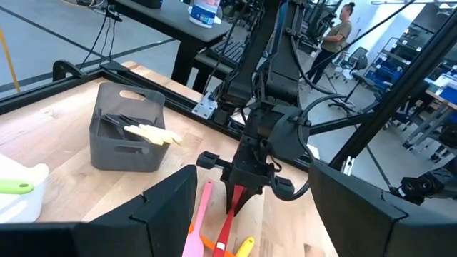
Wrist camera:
the green utensil offset from fingertips = 244 mm to the left, 85 mm down, 114 mm forward
left or right the pink handle seen at (208, 185) = Left
left or right the pink spatula = Left
